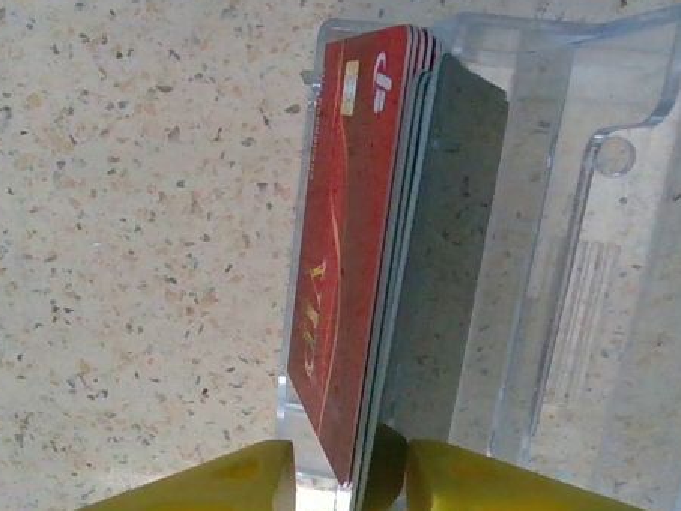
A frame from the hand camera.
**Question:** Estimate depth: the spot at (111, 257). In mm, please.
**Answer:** 163 mm

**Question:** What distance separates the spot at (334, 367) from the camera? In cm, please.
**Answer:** 9.4 cm

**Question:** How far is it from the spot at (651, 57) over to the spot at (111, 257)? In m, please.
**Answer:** 0.148 m

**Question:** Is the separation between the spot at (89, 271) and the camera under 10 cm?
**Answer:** no

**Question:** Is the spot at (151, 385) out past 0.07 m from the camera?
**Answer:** yes

